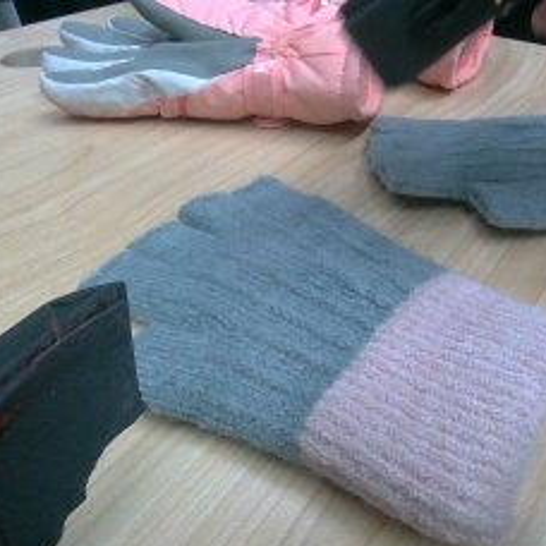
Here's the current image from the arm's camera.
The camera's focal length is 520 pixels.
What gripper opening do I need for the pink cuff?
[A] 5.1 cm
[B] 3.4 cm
A

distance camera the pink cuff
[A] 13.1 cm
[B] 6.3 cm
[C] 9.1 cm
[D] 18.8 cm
A

